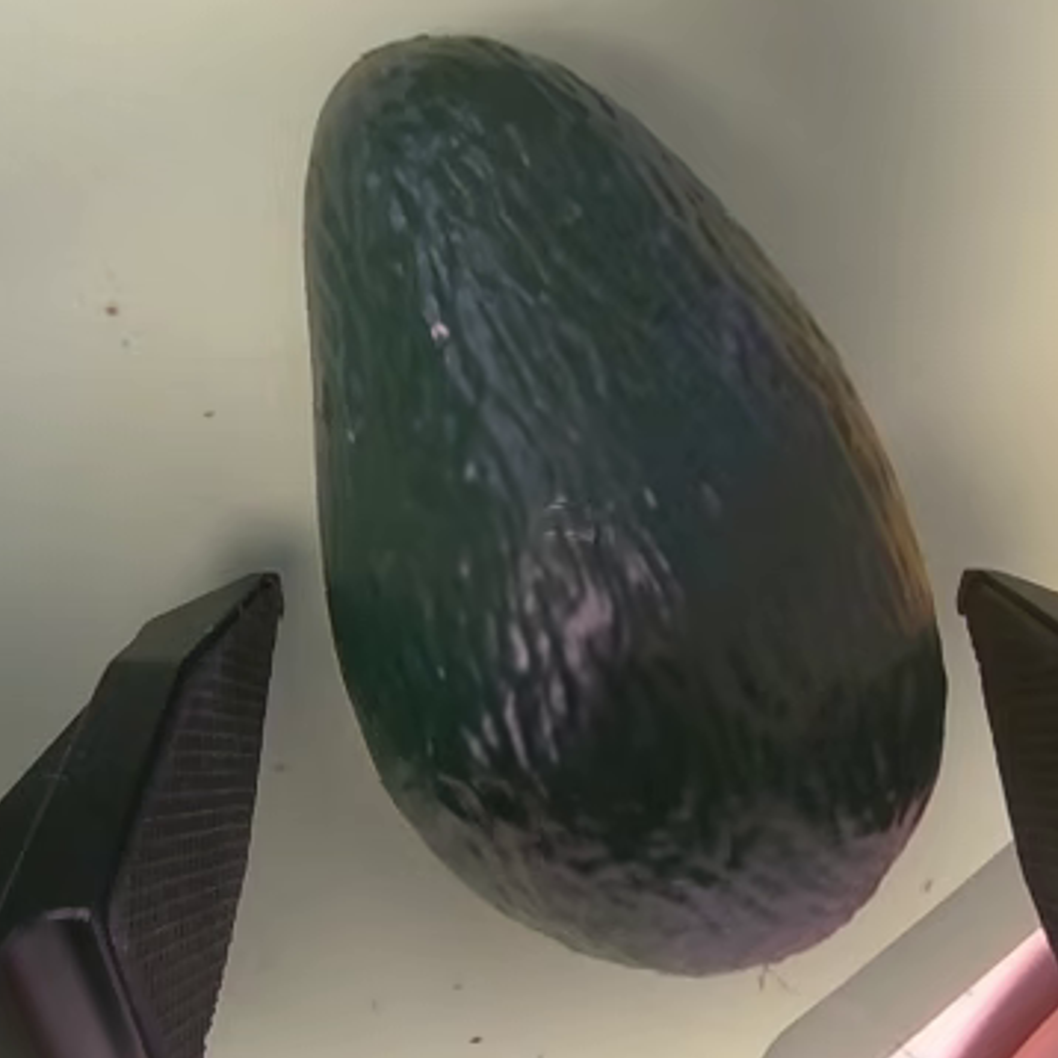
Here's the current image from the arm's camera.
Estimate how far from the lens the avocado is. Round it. 10cm
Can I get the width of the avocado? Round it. 5cm
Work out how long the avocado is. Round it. 9cm
